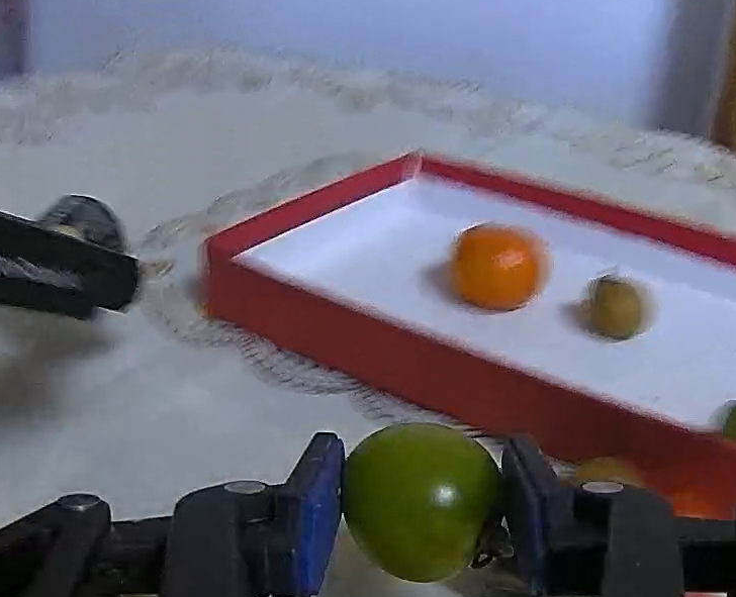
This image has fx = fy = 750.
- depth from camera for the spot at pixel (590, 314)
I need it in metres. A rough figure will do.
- I'd estimate 0.32 m.
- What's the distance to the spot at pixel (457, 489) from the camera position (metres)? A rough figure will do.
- Somewhere near 0.13 m.
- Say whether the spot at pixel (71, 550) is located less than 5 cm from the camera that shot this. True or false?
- False.
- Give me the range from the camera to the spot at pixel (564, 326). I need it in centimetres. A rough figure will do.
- Close to 33 cm.
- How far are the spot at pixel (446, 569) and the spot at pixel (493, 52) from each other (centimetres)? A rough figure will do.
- My estimate is 101 cm.
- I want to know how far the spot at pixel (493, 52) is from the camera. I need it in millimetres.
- I'd estimate 1044 mm.
